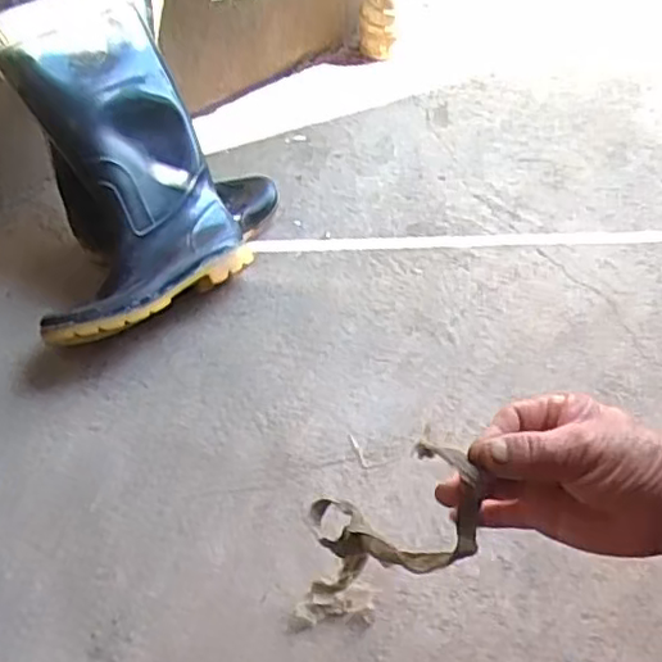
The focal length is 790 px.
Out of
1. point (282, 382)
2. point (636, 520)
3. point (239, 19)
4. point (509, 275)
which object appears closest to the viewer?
point (636, 520)

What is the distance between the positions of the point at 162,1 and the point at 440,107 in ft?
1.37

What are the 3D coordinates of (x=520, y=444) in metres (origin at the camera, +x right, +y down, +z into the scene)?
(0.097, 0.058, 0.401)

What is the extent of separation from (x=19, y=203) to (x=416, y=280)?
51.5 cm

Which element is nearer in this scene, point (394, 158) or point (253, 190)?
point (253, 190)

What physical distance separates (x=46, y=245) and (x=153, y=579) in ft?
1.60

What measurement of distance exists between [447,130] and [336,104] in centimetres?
16.8

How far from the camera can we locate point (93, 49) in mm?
844

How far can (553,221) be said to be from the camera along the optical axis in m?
1.04

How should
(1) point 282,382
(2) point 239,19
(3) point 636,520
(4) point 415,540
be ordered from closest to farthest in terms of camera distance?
(3) point 636,520, (4) point 415,540, (1) point 282,382, (2) point 239,19

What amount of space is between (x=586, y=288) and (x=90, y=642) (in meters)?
0.68

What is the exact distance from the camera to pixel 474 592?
29.12 inches

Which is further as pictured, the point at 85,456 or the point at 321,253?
the point at 321,253

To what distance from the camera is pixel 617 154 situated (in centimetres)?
110.3

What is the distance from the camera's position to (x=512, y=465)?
1.316 feet

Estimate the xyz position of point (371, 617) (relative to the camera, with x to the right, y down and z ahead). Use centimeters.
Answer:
(3.7, 26.3, 72.2)

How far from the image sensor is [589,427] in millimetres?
407

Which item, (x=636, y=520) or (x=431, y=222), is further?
(x=431, y=222)

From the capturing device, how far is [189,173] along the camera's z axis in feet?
3.02

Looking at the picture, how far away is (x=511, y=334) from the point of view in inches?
36.36

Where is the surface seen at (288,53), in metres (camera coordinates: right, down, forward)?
(-0.065, -0.423, 1.204)

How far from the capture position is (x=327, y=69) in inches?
46.27
